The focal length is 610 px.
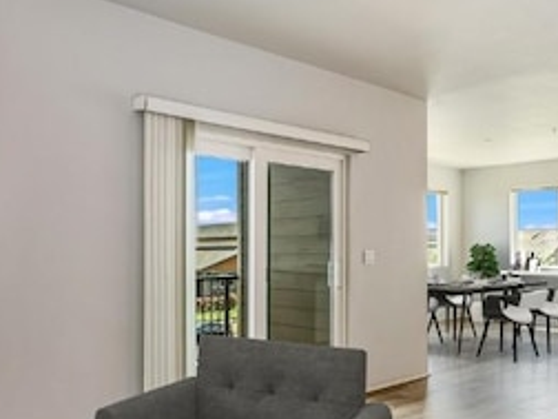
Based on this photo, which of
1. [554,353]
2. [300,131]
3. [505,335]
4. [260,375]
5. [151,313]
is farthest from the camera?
[505,335]

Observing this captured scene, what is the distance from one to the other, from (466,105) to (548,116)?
3.53ft

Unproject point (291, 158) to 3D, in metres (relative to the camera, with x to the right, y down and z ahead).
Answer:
(0.11, -0.37, 4.71)

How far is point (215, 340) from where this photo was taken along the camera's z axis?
2742mm

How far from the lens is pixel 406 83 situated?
5317 millimetres

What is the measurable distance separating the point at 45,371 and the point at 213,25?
2339 mm

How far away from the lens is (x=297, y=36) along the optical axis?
4.22 m

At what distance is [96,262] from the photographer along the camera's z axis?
3.59 m

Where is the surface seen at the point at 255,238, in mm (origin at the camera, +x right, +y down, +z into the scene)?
(-156, 222, 4423)

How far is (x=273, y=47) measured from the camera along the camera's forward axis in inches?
176

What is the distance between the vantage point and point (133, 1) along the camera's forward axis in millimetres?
3725

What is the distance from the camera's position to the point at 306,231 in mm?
4868

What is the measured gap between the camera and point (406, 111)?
5701mm

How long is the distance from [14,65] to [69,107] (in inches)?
13.3

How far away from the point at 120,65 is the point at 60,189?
2.77 ft

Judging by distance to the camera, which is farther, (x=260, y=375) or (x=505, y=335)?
(x=505, y=335)

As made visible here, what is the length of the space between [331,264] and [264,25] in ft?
6.40

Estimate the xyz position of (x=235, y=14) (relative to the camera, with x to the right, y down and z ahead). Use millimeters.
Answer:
(-250, -1176, 3865)

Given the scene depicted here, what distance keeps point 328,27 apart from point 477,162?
644 cm

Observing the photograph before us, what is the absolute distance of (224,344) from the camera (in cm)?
274

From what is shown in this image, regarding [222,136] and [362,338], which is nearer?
[222,136]

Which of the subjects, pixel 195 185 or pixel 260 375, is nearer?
pixel 260 375

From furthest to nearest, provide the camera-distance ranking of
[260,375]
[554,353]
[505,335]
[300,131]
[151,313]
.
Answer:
[505,335], [554,353], [300,131], [151,313], [260,375]
